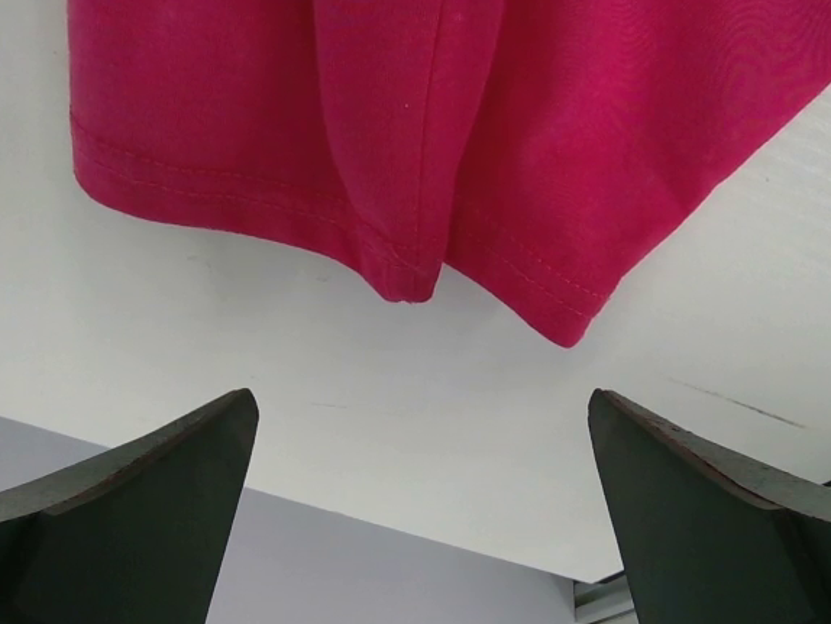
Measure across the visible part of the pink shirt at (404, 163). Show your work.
Real size ≈ 16.7 cm
Edge pixels: (73, 163), (743, 163)
Size in pixels = 743 − 73 = 670 px
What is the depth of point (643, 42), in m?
0.120
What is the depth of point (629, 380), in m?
0.216
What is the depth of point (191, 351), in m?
0.237
